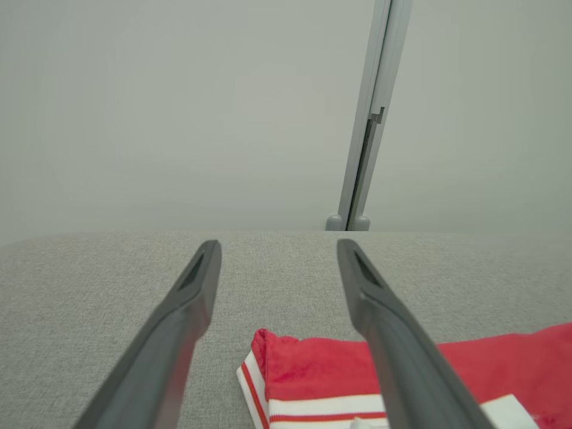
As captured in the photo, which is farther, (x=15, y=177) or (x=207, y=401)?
(x=15, y=177)

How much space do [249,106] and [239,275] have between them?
17.20 inches

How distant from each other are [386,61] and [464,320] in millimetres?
546

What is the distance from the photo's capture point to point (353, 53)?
60.1 centimetres

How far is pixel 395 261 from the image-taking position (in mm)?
345

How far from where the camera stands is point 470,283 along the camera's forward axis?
310 mm

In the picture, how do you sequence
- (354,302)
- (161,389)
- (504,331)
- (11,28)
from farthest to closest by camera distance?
(11,28) → (504,331) → (354,302) → (161,389)

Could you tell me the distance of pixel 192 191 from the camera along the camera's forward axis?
27.34 inches

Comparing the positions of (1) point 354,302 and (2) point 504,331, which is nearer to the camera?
(1) point 354,302

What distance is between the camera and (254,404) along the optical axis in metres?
0.177

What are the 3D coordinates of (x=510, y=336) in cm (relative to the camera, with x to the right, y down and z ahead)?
(19.0, 10.3, 23.3)

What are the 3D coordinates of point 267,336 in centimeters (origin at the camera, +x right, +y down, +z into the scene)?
(-1.2, 8.6, 20.0)

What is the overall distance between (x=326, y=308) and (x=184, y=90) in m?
0.537

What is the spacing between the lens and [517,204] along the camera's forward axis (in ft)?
2.566

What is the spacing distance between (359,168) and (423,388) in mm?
705

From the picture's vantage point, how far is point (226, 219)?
734 mm

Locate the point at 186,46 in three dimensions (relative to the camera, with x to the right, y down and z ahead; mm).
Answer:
(-190, -323, 569)

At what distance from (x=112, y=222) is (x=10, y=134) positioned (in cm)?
26.8

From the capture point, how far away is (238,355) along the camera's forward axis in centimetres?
21.2

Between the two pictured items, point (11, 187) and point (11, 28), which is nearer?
point (11, 28)

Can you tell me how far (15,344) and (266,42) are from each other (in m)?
0.595

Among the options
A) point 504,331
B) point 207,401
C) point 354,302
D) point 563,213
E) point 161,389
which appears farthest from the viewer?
point 563,213

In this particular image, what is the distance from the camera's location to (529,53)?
61.7 cm
